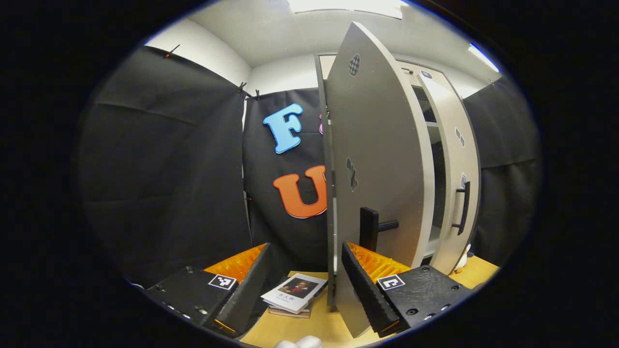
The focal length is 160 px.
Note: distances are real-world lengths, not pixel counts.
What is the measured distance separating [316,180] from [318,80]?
685 mm

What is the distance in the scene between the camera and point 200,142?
0.60 meters

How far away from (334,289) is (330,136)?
0.52 metres

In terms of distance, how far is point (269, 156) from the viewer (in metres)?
0.98

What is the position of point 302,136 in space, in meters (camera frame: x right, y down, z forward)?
(-0.043, -0.290, 0.971)

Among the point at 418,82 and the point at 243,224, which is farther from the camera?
the point at 243,224

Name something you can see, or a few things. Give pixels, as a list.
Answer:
- door [380,148]

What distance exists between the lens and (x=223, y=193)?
2.463 feet

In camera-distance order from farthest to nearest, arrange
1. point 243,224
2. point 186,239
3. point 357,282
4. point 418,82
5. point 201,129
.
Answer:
point 243,224
point 201,129
point 186,239
point 418,82
point 357,282

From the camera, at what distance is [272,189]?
96.6 centimetres

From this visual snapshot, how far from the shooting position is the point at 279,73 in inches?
57.92

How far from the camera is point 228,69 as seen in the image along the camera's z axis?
1132 millimetres

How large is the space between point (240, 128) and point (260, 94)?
1.245 feet

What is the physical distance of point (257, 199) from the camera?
96.6 cm

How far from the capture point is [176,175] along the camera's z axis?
475 millimetres

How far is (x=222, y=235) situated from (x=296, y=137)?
2.668ft

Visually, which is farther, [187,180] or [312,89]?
[312,89]

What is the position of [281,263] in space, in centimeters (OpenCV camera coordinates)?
(-20.2, 71.9, 94.4)
